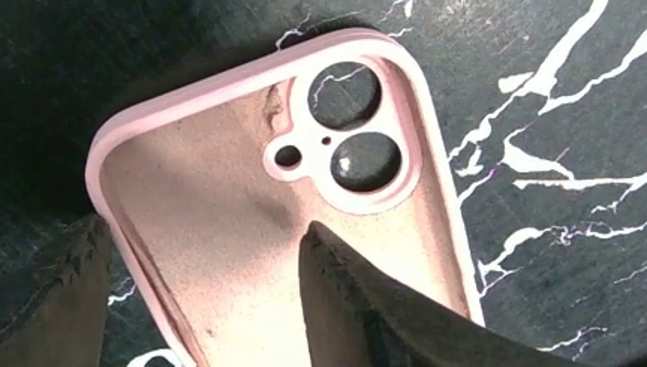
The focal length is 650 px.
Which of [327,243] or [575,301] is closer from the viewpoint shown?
[327,243]

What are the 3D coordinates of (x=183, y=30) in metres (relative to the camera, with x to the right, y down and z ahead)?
(-0.029, -0.032, 0.132)

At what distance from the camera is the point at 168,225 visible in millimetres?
154

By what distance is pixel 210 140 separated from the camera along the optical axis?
0.145 meters

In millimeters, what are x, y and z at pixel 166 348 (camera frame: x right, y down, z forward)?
(-43, 45, 175)

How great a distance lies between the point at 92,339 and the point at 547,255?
12.1 cm

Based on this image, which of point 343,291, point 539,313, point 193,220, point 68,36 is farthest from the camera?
point 539,313

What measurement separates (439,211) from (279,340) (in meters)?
0.056

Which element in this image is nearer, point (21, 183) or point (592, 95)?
point (21, 183)

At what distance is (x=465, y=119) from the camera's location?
158 mm

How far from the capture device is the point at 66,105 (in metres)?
0.135

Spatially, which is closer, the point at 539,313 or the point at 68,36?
the point at 68,36

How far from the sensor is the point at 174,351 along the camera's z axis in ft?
0.561

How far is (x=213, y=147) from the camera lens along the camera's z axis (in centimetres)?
14.6

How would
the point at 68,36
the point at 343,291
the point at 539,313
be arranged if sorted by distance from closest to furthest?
1. the point at 343,291
2. the point at 68,36
3. the point at 539,313

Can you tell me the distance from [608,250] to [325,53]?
0.101 meters

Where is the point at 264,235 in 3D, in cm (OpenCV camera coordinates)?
(-1.5, 1.3, 16.1)

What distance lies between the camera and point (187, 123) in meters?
0.142

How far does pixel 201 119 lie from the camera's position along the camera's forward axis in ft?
0.465

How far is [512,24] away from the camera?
14.8 centimetres

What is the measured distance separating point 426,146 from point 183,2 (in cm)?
6.5

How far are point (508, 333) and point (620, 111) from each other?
69mm
